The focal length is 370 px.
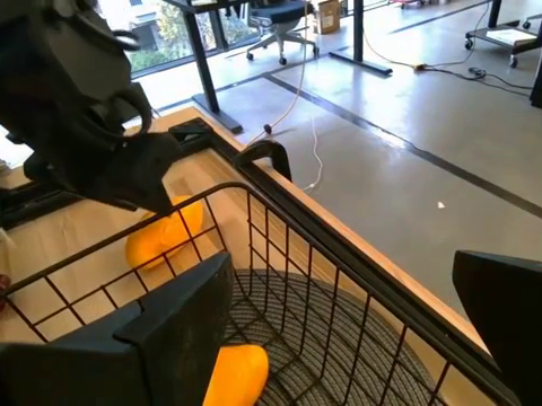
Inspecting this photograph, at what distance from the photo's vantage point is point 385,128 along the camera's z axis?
7.700ft

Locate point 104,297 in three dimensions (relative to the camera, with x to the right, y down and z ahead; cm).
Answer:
(-18.0, 10.3, 41.9)

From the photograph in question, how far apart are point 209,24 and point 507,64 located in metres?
2.73

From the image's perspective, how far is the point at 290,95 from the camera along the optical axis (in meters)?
2.92

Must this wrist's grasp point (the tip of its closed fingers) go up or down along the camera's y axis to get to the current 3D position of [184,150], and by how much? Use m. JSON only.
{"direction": "up", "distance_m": 0.106}

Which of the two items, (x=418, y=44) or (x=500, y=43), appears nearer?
(x=500, y=43)

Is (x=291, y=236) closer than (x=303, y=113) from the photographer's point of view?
Yes

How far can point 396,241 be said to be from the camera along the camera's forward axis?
5.115 ft

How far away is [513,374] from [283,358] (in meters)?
0.28

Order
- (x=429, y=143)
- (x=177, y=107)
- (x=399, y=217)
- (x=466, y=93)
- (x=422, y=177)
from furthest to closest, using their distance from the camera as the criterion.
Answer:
(x=177, y=107)
(x=466, y=93)
(x=429, y=143)
(x=422, y=177)
(x=399, y=217)

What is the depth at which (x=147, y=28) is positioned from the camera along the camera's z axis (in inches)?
136.40

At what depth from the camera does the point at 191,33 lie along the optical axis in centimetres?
243.5

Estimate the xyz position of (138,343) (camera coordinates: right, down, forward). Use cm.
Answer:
(-2.1, 2.2, 6.1)

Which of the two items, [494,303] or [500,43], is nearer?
[494,303]

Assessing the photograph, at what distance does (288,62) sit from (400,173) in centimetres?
201.7

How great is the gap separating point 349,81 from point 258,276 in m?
2.88

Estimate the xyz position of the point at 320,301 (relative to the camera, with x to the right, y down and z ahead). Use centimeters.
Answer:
(5.1, 10.0, 36.9)

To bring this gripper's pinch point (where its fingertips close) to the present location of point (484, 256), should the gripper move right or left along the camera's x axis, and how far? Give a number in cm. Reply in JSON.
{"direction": "right", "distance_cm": 3.0}

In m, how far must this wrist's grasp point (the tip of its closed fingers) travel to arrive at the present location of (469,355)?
0.26

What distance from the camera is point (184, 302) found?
0.251ft

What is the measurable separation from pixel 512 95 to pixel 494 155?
2.862 ft

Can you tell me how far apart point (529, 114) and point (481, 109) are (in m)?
0.30

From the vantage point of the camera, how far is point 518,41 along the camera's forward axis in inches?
115.65

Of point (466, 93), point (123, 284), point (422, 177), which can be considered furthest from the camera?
point (466, 93)

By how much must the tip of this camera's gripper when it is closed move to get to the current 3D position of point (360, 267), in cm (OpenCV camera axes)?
(7.4, 5.1, 27.7)

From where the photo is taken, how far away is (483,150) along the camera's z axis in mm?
2008

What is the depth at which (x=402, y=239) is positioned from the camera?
1566mm
